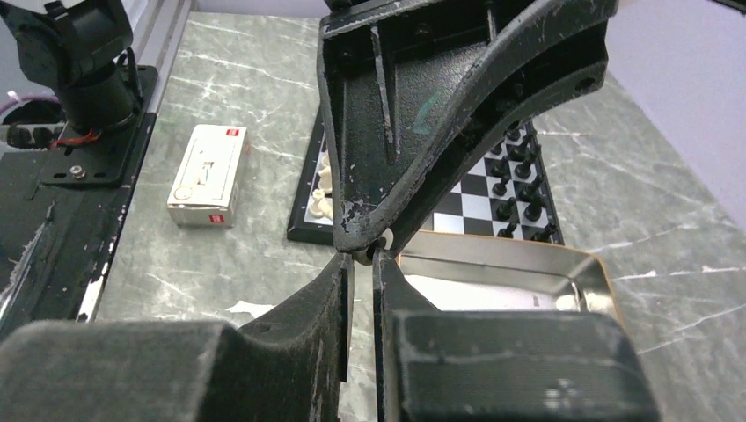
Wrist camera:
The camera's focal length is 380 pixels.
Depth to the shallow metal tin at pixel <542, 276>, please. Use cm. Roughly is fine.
38

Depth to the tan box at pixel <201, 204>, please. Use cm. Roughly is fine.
35

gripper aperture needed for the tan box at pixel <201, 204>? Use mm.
57

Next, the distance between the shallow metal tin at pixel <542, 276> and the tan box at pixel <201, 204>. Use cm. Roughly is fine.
33

